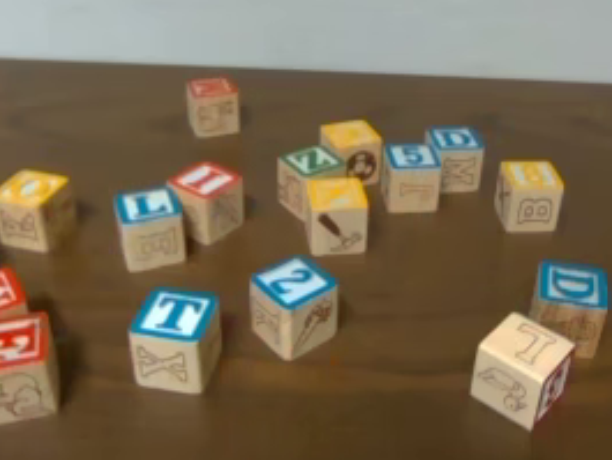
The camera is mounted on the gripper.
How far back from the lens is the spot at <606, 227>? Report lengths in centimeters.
43.3 cm
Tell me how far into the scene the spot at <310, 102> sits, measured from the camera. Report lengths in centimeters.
56.4 cm
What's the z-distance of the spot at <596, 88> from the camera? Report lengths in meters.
0.600 m
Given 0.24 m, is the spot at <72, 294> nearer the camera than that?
no
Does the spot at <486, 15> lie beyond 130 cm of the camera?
no
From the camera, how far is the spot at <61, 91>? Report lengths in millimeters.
576 mm
